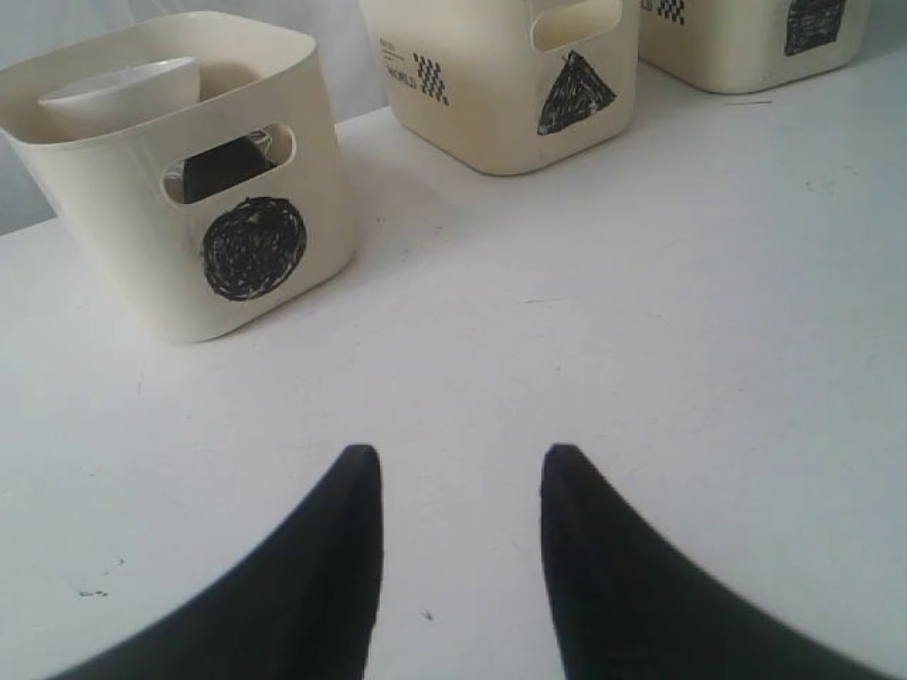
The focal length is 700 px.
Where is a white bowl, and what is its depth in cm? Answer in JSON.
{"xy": [115, 95], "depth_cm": 47.7}
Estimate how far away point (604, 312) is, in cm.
39.6
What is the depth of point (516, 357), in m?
0.38
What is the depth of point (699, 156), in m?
0.53
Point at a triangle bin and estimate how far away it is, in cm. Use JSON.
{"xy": [498, 77], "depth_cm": 48.6}
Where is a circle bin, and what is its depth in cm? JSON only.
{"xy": [186, 186], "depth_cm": 38.9}
